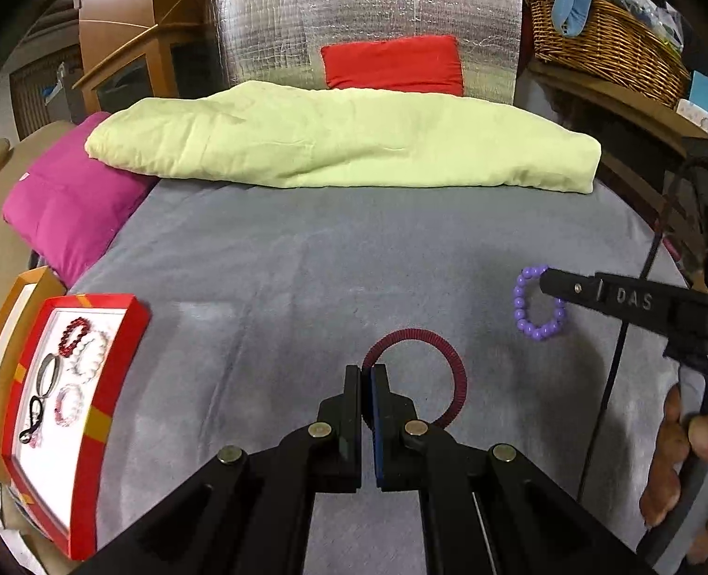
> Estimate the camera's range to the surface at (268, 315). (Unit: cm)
About 23.4 cm
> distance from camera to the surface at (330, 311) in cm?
About 23.2 cm
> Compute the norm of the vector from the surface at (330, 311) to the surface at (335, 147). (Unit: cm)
About 23.9 cm
